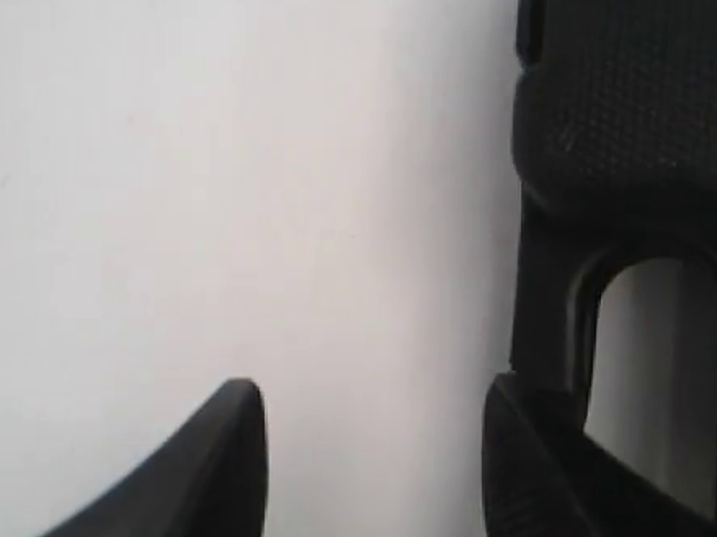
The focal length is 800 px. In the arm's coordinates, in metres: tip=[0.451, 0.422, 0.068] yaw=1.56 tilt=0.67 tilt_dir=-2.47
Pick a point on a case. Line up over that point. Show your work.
Case: at (704, 97)
Going straight down, the gripper lands at: (511, 447)
Gap right in the picture ≈ 0.046 m
Gap up in the picture ≈ 0.063 m
Picture right, in the arm's axes = (cos(yaw), sin(yaw)) = (cos(1.56), sin(1.56)) = (0.011, 1.000)
Picture up, in the arm's axes = (-sin(yaw), cos(yaw)) = (-1.000, 0.011)
Move = gap right × picture right + gap up × picture up = 0.046 × (0.011, 1.000) + 0.063 × (-1.000, 0.011) = (-0.062, 0.047) m
New position = tip + move = (0.451, 0.422) + (-0.062, 0.047) = (0.389, 0.469) m
Distance to move = √((-0.062)² + 0.047²) = 0.078 m
Lined up already (within 0.02 m)? 0.078 ≥ 0.02, so no
